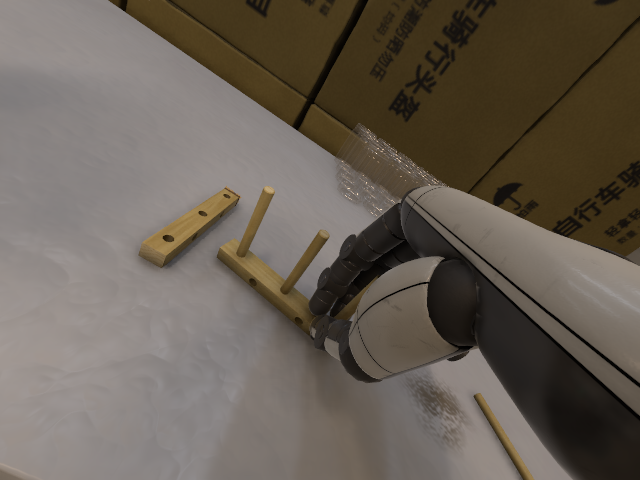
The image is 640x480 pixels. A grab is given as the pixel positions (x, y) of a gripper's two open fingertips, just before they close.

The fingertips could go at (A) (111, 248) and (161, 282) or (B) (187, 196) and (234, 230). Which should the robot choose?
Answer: B

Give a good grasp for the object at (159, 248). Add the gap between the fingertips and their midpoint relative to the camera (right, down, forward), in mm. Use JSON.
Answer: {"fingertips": [[180, 210], [218, 233]], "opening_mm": 43, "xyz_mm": [-121, -18, 269]}

